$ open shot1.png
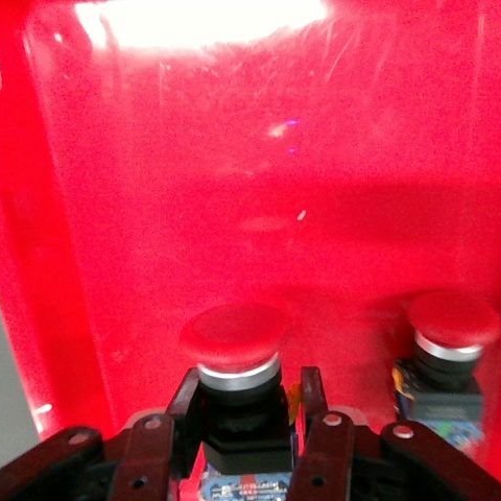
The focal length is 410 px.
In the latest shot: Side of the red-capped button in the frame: right.
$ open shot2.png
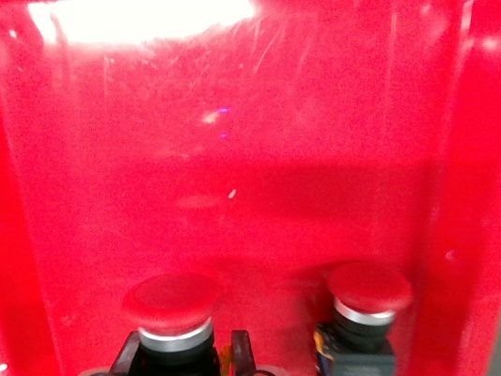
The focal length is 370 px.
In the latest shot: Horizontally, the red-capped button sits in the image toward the right.
